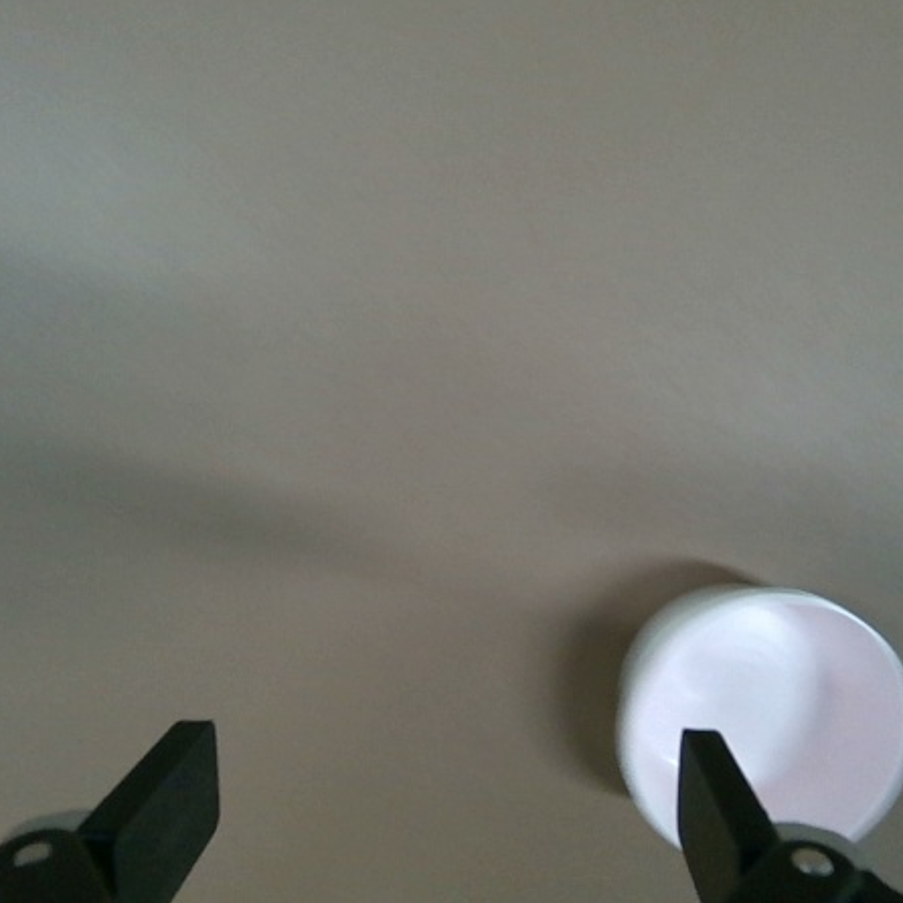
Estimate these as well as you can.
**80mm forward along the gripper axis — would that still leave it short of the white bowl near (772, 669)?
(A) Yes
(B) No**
(A) Yes

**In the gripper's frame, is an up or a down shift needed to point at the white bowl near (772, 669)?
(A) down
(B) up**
(A) down

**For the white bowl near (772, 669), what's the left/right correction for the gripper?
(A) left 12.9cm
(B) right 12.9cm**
(B) right 12.9cm

